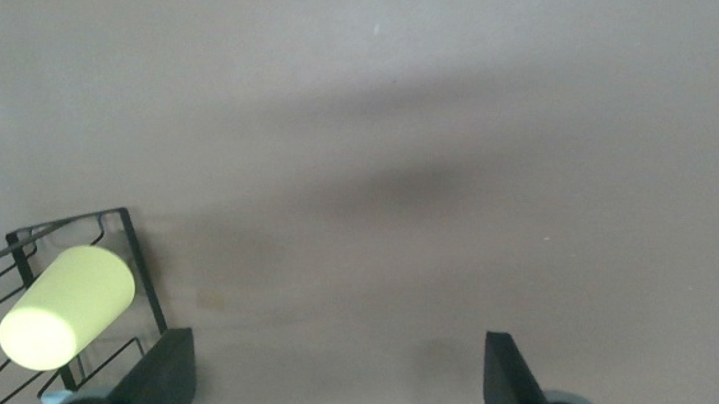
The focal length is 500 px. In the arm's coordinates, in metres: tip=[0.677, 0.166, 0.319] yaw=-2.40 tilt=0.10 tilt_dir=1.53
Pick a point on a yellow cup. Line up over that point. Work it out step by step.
Yellow cup: at (86, 288)
Where the gripper would land: (386, 161)
Gap right in the image ≈ -0.239 m
Gap up in the image ≈ -0.083 m
Image right, in the arm's axes = (cos(yaw), sin(yaw)) = (cos(-2.40), sin(-2.40)) = (-0.737, -0.675)
Image up, in the arm's axes = (-sin(yaw), cos(yaw)) = (0.675, -0.737)
Move = gap right · image right + gap up · image up = -0.239 · (-0.737, -0.675) + (-0.083) · (0.675, -0.737) = (0.120, 0.222) m
New position = tip + move = (0.677, 0.166) + (0.120, 0.222) = (0.797, 0.388) m
Length of the move = √(0.120² + 0.222²) = 0.252 m
Lined up before moving (within 0.02 m)? 0.252 ≥ 0.02, so no
